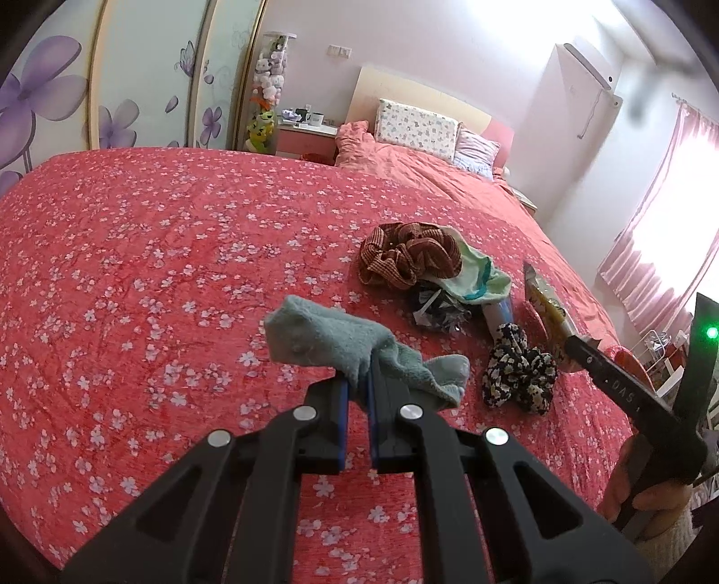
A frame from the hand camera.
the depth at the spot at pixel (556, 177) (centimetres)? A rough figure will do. 227cm.
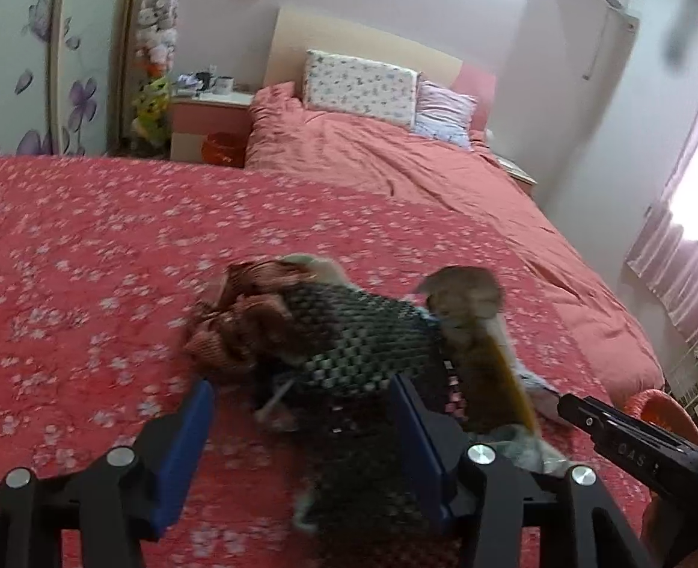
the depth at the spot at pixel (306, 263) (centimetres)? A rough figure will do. 22cm.
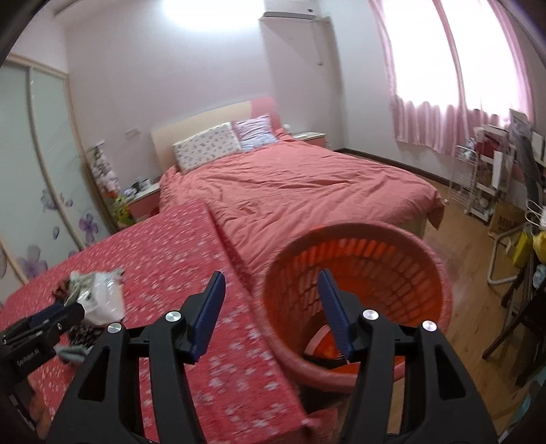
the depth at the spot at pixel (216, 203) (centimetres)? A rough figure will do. 109cm.
